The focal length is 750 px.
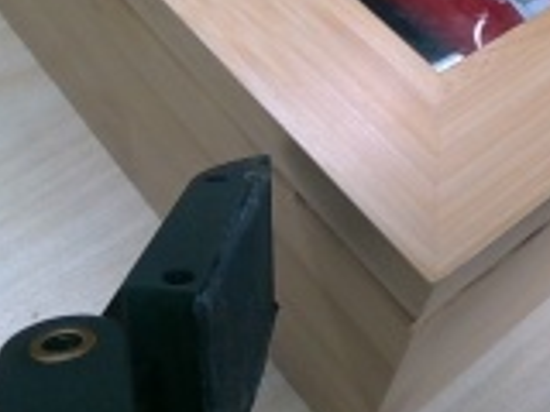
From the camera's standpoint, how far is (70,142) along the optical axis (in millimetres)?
203

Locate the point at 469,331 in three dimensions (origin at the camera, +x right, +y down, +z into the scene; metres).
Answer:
(0.034, 0.022, 0.127)

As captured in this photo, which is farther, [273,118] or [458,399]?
[458,399]

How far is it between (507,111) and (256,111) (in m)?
0.035

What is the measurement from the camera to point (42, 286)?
18.1 cm

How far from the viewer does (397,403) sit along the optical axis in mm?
137

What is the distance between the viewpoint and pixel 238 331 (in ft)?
0.287

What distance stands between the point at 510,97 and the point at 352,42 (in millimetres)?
24

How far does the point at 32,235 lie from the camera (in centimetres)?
18.8

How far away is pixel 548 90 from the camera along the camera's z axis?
0.102 meters

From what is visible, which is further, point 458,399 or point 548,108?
point 458,399

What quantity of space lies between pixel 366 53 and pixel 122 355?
0.183ft

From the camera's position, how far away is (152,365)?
0.079 metres

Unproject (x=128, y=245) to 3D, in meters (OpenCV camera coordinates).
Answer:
(-0.034, 0.009, 0.187)

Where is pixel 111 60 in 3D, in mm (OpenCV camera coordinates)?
(-31, -28, 149)

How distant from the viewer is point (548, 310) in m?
0.177

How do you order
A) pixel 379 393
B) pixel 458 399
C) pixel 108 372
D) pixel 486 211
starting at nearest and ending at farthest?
1. pixel 108 372
2. pixel 486 211
3. pixel 379 393
4. pixel 458 399

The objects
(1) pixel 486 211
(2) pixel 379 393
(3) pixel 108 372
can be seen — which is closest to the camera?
(3) pixel 108 372

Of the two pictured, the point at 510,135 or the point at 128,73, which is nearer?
the point at 510,135

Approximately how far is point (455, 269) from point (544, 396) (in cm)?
9.6

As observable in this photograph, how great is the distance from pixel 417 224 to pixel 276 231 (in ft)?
0.091

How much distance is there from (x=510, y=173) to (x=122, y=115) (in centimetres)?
9.9

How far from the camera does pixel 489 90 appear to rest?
0.102 metres
